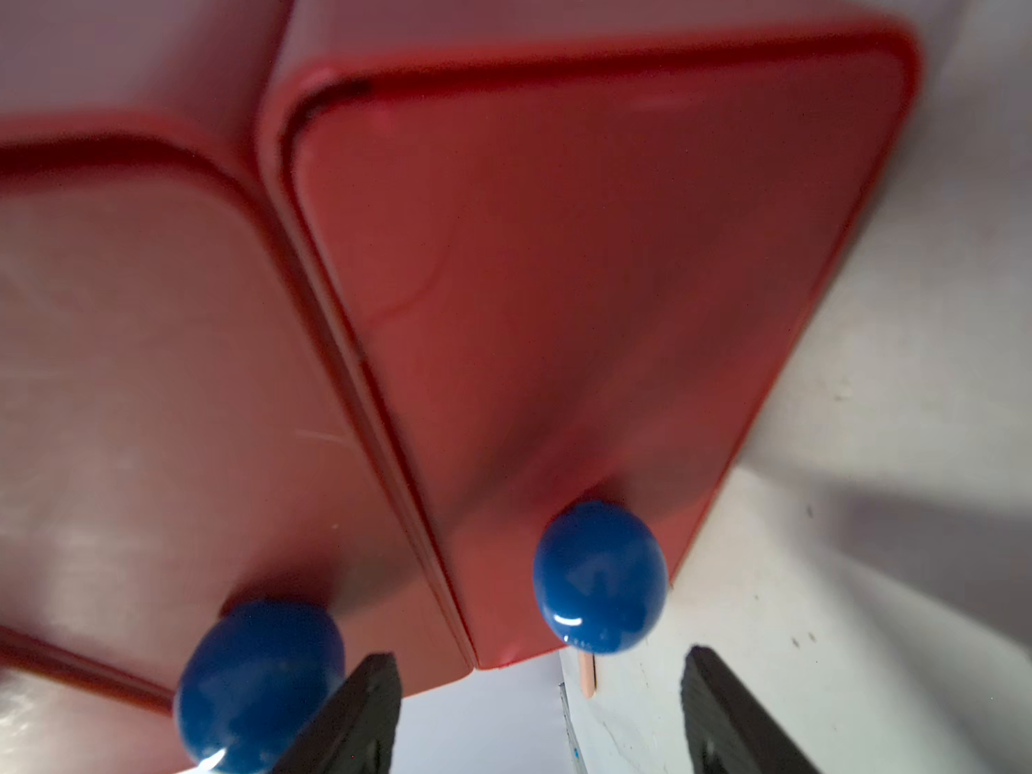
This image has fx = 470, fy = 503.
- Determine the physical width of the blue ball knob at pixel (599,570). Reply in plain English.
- The span of the blue ball knob at pixel (599,570) from edge to edge is 2.9 centimeters.
